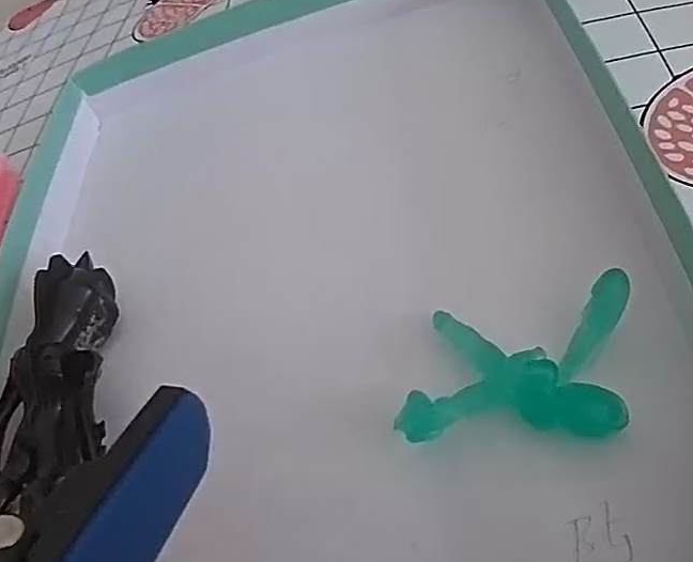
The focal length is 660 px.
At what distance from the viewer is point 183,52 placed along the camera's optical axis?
0.29 m

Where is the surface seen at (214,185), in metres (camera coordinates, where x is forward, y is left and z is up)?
(0.248, 0.051, 0.035)

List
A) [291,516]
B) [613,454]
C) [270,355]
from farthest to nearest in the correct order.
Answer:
1. [270,355]
2. [291,516]
3. [613,454]

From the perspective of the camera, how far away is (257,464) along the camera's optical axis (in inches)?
6.90

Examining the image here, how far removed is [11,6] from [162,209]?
17.95 inches

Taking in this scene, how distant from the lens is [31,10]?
19.15 inches

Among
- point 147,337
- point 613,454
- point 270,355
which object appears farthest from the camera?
point 147,337

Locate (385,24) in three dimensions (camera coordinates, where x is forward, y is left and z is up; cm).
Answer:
(27.1, -1.5, 11.1)

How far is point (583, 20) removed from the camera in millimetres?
238

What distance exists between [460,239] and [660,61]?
0.11 m

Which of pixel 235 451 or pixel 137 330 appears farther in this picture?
pixel 137 330

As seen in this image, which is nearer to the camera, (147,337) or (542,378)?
(542,378)

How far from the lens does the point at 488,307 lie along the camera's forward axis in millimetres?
177

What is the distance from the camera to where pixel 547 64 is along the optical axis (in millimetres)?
223

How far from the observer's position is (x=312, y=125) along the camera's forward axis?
24.8 cm

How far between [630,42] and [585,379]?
0.468ft

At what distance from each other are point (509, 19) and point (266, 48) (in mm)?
111

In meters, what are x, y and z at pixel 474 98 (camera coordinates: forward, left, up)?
(0.226, -0.045, 0.065)

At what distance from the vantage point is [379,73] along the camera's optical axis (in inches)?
9.97

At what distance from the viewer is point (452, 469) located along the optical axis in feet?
0.51

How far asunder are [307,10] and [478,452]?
8.19 inches

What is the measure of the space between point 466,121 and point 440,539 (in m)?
0.14

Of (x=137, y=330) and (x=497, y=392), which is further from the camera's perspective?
(x=137, y=330)
